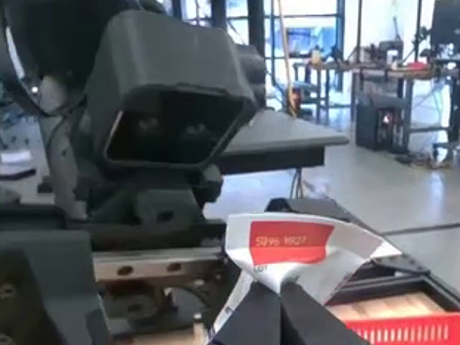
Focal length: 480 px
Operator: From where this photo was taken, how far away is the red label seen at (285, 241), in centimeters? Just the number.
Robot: 11
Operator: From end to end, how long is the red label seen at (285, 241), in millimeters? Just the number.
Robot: 19
